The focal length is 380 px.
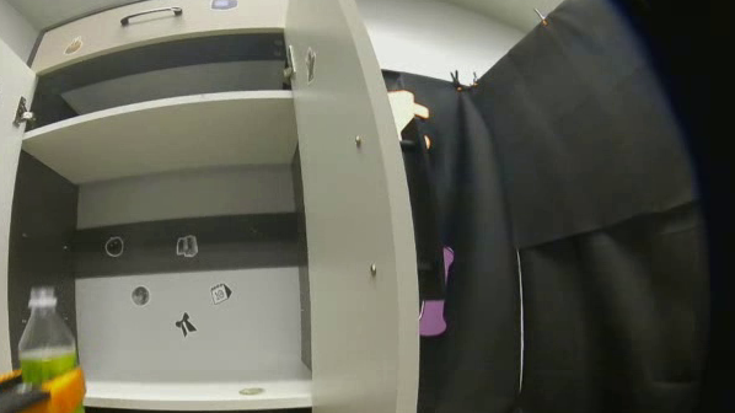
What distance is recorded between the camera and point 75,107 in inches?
23.83

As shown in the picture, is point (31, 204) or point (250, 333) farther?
point (250, 333)

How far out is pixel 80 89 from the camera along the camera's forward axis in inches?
21.93

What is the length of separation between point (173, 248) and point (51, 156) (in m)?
0.334

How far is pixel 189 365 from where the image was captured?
0.586 meters

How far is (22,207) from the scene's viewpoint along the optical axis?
0.419 metres

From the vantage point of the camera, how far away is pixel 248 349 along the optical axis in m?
0.628

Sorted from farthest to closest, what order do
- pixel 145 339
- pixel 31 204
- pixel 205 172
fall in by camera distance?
pixel 205 172
pixel 145 339
pixel 31 204

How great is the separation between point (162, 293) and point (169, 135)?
13.79 inches

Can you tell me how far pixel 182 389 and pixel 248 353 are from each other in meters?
0.208

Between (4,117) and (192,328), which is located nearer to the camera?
(4,117)

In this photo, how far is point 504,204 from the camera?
1358 mm

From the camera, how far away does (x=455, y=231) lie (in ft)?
4.071

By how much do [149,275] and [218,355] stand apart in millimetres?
229

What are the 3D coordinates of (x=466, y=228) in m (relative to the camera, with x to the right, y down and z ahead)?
(0.348, 0.056, 1.263)

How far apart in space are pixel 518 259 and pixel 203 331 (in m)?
1.127

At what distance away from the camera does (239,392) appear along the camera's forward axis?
1.391 feet

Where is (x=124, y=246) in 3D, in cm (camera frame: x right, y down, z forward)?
(-47.6, 6.6, 62.7)

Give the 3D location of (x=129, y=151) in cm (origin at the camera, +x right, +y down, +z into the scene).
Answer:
(-40.5, -14.6, 57.5)

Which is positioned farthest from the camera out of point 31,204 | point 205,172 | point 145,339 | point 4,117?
point 205,172

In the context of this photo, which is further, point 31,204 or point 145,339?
point 145,339

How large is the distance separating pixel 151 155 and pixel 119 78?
21.7cm

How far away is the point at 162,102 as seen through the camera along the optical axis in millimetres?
479
